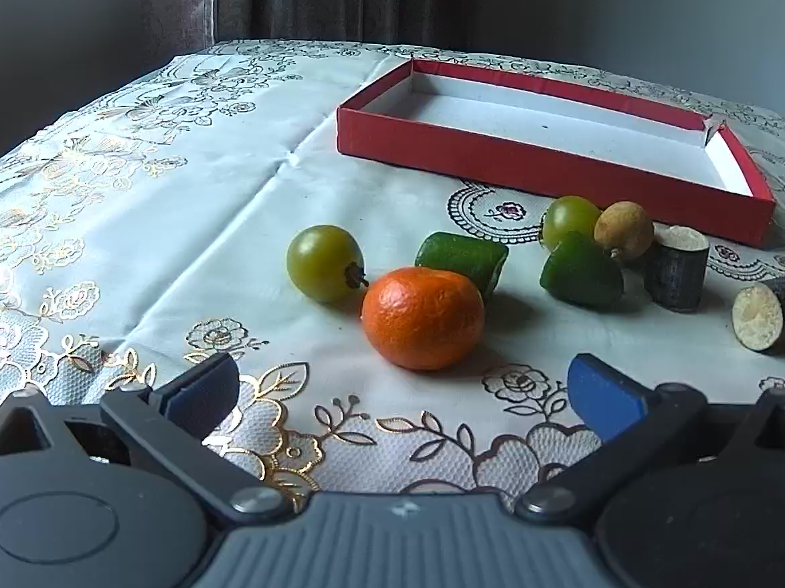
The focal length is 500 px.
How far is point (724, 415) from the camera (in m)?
0.08
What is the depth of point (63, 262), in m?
0.22
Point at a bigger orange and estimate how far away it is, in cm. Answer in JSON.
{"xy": [423, 318], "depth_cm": 16.7}
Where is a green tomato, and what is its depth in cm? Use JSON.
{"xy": [323, 255], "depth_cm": 20.5}
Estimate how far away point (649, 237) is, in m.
0.22
